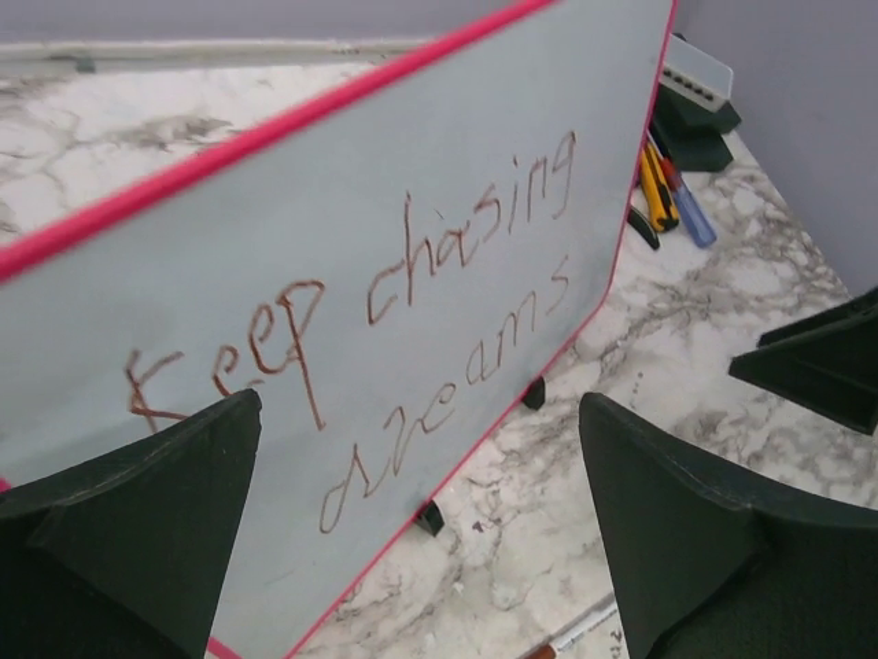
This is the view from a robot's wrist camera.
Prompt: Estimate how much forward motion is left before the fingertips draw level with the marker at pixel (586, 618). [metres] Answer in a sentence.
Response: Along the gripper's pointing direction, the marker at pixel (586, 618) lies ahead of the fingertips by 0.016 m.

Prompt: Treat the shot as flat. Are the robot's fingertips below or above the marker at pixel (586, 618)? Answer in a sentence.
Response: The robot's fingertips appear above the marker at pixel (586, 618) in the shot.

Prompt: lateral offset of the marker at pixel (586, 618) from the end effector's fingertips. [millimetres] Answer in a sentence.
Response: The side offset from the fingertips to the marker at pixel (586, 618) works out to 117 mm to the right.

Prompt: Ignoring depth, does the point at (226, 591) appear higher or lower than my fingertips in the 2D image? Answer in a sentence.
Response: The point at (226, 591) is lower in the 2D image.

